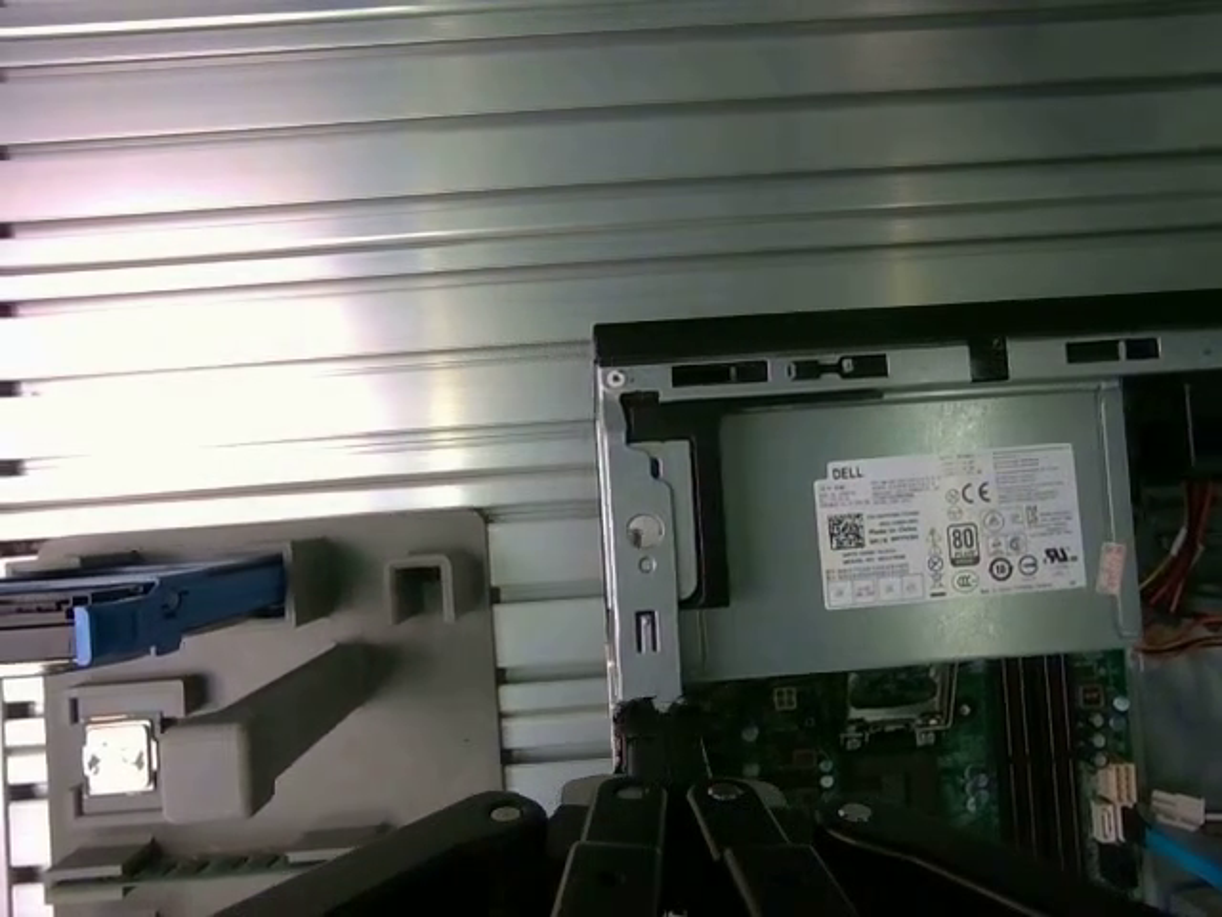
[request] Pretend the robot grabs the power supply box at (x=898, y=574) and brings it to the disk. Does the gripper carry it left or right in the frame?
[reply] Left
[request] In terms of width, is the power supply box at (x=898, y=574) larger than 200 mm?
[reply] No
